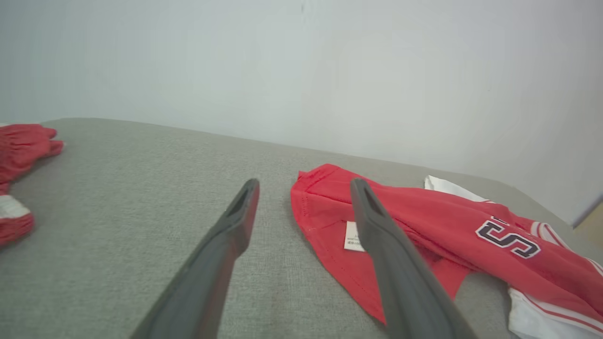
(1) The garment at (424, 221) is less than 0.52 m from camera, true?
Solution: yes
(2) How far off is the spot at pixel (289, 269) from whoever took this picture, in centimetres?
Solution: Around 20.1 cm.
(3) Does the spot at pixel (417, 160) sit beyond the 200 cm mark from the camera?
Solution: no
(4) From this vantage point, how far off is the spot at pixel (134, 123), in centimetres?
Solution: Estimated at 39.5 cm.
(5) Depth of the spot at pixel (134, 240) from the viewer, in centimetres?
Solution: 19.0 cm or so.
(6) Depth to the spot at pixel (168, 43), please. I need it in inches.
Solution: Depth: 18.3 in.
